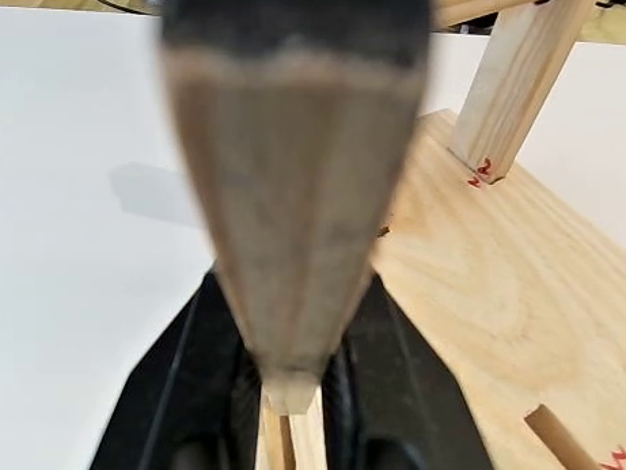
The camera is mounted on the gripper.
The camera depth at the spot at pixel (539, 372) is 18.2 centimetres.
Comparing how far the spot at pixel (95, 310) and the spot at pixel (295, 351) are from the camera, the nearer is the spot at pixel (295, 351).
The camera is separated from the spot at pixel (2, 394) by 18.4 centimetres.
From the spot at pixel (95, 310) to the spot at pixel (69, 349) it is 2.3 centimetres.
The spot at pixel (34, 326) lies at roughly 20.5 centimetres from the camera.
